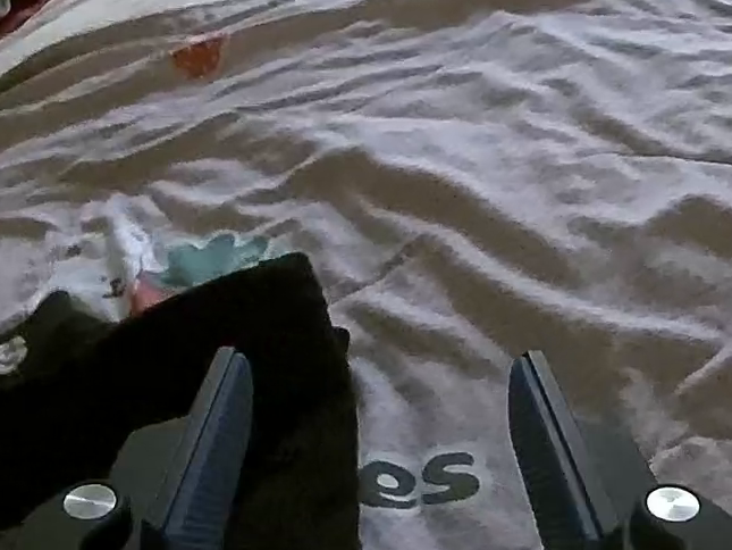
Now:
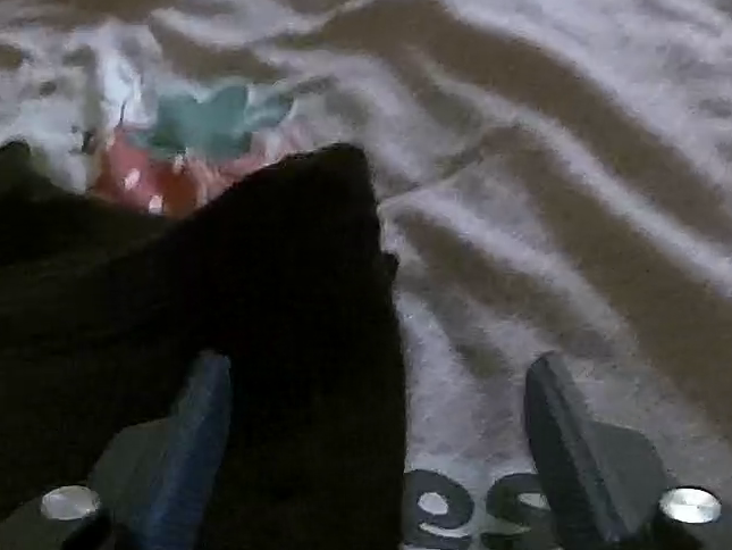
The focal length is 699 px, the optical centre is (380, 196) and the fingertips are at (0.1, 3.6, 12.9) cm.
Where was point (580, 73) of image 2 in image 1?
[467, 191]
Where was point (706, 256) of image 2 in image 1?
[557, 298]
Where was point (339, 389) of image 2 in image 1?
[318, 421]
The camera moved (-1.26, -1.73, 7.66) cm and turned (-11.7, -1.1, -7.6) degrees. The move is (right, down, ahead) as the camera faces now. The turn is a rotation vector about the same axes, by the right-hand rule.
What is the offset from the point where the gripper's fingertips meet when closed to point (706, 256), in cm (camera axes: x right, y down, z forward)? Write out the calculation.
Match in image 1: (557, 298)
Lens distortion: too large to triangulate
Depth by eye ≈ 14.1 cm
Right of the camera ≈ 7.2 cm
Down from the camera ≈ 1.3 cm
Offset = (right, down, depth) - fingertips = (7.2, 1.3, 14.1) - (0.1, 3.6, 12.9) = (7.1, -2.3, 1.2) cm
Between the fingers? no
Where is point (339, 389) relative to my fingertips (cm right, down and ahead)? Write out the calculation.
Match in image 1: (318, 421)
Lens distortion: small
Without the rotation = (318, 421) rotated by (11.7, 1.1, 7.6) degrees = (315, 263)
Shift in y = 263 - 389 = -126 px
Pixels from centre = 263 - 196 = 67 px
Depth = (focal length · move down - pixels from centre · move ahead) / shift = (699 · (-1.73) - 67 · 7.66) / (-126) = (-1209.27 - 513.22) / (-126) = -1722.49 / (-126) = 13.7 cm
Right of the camera = (x - centre x) · depth / focal length = (339 - 380) · 13.7 / 699 = -0.8 cm
Down from the camera = (y - centre y) · depth / focal length = (389 - 196) · 13.7 / 699 = 3.8 cm
Offset = (right, down, depth) - fingertips = (-0.8, 3.8, 13.7) - (0.1, 3.6, 12.9) = (-0.9, 0.2, 0.8) cm
Between the fingers? maybe
